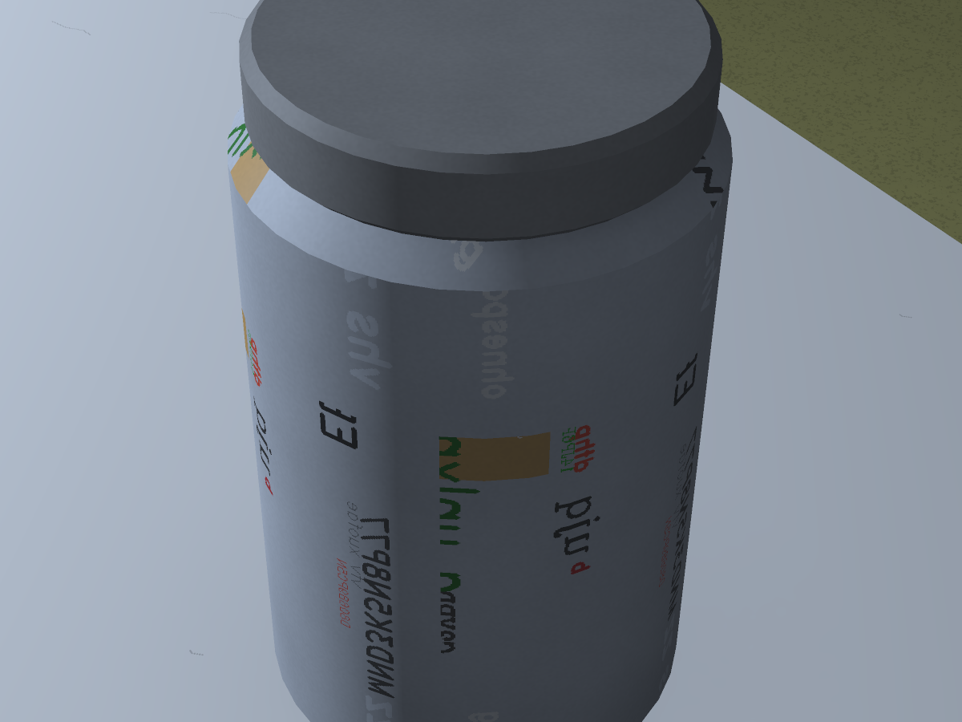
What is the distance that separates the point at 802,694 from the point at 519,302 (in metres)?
0.14

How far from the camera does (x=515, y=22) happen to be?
27.9 centimetres

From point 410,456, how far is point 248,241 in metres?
0.04

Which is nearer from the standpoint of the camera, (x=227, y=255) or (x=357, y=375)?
(x=357, y=375)

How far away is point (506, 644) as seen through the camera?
0.31 m

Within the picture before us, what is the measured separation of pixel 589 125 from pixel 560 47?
0.87 inches

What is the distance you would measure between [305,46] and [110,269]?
0.21 meters

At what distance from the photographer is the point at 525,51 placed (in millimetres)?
272

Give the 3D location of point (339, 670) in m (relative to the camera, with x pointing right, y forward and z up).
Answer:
(-0.026, 0.324, -0.056)

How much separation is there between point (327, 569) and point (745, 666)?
3.95 inches

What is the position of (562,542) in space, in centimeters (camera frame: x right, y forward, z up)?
(1.3, 29.5, -3.0)

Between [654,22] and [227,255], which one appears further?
[227,255]

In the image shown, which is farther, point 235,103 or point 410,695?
point 235,103

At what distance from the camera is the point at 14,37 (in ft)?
1.82

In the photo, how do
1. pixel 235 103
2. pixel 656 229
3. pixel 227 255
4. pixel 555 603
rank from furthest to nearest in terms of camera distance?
1. pixel 235 103
2. pixel 227 255
3. pixel 555 603
4. pixel 656 229

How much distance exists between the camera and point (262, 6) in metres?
0.28

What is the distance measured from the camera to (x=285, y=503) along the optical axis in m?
0.31

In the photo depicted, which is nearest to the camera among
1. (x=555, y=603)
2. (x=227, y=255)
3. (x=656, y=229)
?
(x=656, y=229)

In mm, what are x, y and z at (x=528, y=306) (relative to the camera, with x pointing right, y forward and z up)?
(7, 261, 8)

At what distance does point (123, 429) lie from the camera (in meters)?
0.42

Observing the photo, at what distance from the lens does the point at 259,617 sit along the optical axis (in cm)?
37.3

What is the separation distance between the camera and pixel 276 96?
0.26 metres

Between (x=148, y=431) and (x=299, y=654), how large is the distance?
0.10 metres
